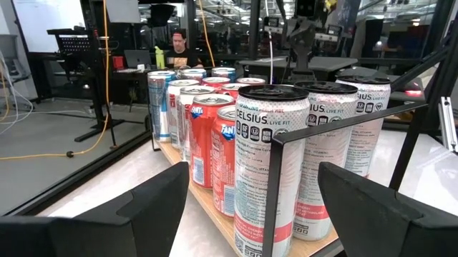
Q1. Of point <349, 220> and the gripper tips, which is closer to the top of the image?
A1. The gripper tips

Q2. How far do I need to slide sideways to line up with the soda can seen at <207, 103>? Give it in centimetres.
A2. Left by 3.9 cm

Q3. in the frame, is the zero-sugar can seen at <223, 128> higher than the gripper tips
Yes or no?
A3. Yes

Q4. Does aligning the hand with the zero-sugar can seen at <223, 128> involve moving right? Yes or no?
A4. No

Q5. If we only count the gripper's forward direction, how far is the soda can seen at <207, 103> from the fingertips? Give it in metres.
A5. 0.180 m

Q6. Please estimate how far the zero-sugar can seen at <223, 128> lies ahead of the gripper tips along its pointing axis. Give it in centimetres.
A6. 12.0 cm

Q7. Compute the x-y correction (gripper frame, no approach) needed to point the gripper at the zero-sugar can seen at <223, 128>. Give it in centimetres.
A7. Left by 1.8 cm and down by 2.1 cm

